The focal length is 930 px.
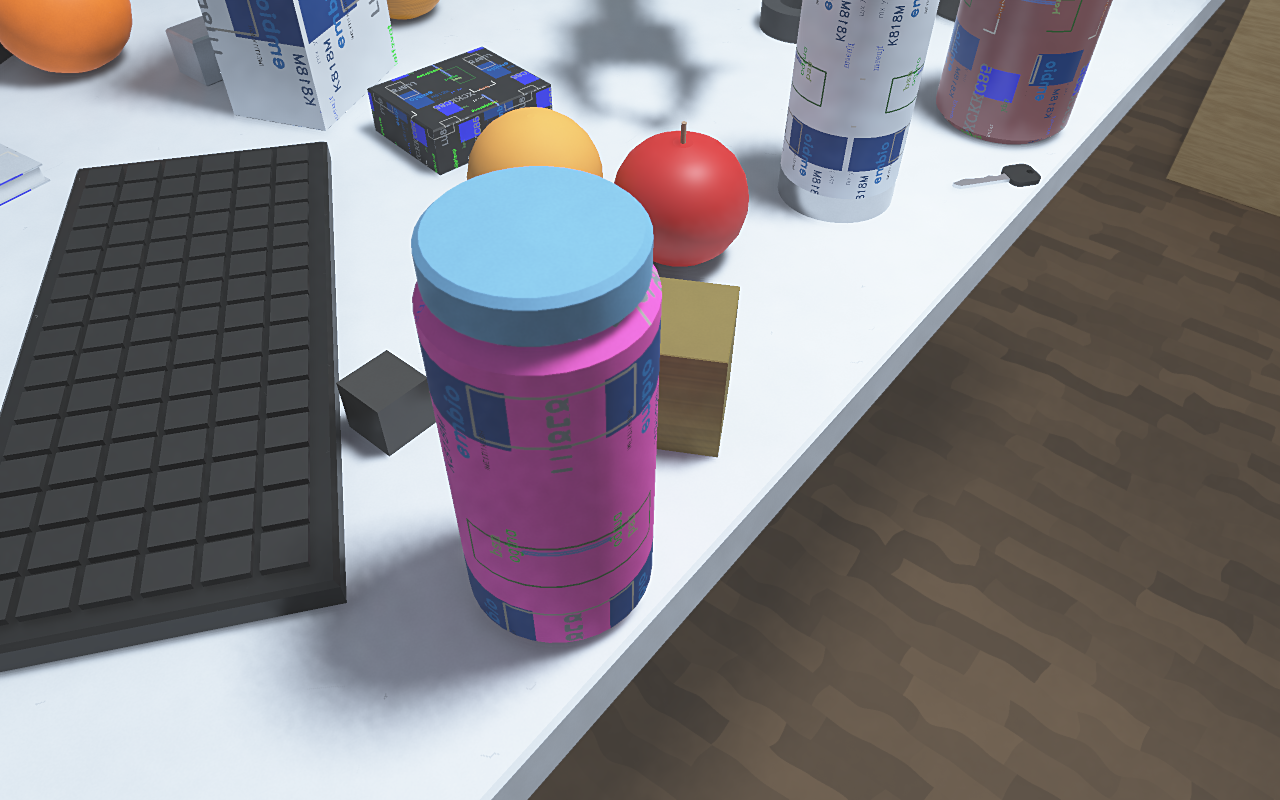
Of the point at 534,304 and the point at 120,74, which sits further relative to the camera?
the point at 120,74

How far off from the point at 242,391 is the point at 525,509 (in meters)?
0.177

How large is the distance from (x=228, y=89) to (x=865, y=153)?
373 mm

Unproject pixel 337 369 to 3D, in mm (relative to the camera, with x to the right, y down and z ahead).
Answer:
(-131, -13, 403)

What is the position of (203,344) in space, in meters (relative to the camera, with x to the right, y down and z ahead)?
(-0.185, -0.024, 0.395)

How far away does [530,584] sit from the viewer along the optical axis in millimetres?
286

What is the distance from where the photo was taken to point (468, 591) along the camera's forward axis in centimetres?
33.0

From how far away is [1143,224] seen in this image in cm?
192.8

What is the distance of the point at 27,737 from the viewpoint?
0.291m

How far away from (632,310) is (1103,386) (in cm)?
157.4

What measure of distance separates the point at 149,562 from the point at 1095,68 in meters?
0.627

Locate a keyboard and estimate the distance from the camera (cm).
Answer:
[176, 409], 36.8 cm

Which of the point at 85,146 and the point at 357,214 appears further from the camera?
the point at 85,146

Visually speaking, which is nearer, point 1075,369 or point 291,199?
point 291,199

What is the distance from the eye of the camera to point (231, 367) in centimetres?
38.5

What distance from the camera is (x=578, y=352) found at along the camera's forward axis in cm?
22.4

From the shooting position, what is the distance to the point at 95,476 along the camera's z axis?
0.344 m

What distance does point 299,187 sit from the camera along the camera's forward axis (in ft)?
1.575

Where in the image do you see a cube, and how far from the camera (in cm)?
[387, 402], 36.0 cm
